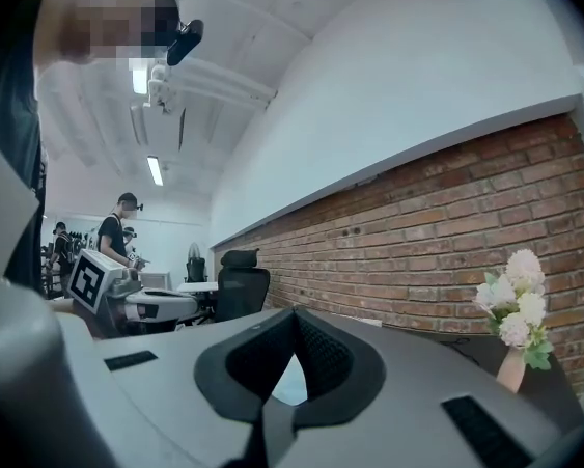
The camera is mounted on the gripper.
<question>If you stretched a string from the spot at pixel x=394, y=212 straight to the spot at pixel x=161, y=283, how long would it be? Answer in cm.</question>
<answer>514.3 cm</answer>
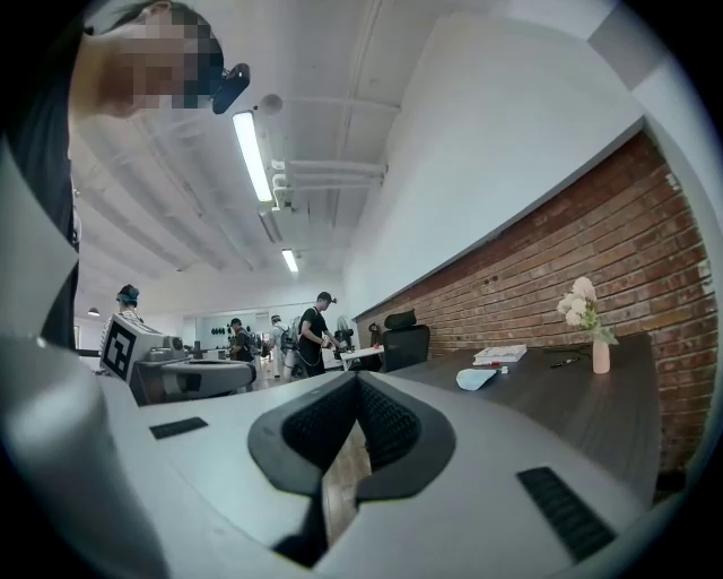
<question>If you stretched a string from the spot at pixel x=398, y=319 straight to the spot at pixel x=240, y=249, how long would it be? Answer in cm.</question>
<answer>424.4 cm</answer>
